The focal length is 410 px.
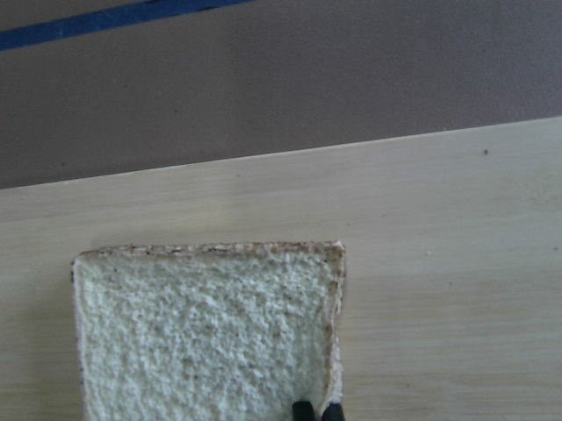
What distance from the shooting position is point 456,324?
0.512 ft

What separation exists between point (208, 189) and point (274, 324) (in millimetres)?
65

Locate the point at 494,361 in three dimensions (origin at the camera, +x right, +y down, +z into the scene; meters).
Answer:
(0.081, 0.058, 0.153)

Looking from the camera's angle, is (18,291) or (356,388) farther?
(18,291)

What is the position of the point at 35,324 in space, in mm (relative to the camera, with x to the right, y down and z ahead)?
(-113, 53, 185)

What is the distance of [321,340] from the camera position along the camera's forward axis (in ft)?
0.467

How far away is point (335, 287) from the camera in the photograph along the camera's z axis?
0.144 m

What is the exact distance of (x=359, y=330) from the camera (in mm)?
162

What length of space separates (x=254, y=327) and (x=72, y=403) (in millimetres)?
101

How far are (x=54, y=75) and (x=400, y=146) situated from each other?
17.2 centimetres

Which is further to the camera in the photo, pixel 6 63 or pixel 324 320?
pixel 6 63

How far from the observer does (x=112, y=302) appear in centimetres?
15.3

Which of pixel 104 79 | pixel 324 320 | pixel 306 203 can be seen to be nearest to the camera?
pixel 324 320

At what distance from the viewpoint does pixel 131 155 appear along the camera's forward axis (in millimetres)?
195

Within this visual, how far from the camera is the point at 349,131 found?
0.178m

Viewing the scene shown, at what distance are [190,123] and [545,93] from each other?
0.153 m

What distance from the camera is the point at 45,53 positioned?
204mm

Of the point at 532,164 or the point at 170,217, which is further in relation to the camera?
the point at 170,217

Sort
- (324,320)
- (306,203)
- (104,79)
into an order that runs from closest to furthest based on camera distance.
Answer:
(324,320) → (306,203) → (104,79)

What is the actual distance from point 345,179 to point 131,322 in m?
0.099

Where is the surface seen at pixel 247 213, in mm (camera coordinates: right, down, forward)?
(-15, 2, 171)

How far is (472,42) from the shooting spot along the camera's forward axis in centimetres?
17.1

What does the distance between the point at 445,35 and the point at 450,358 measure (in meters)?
0.133
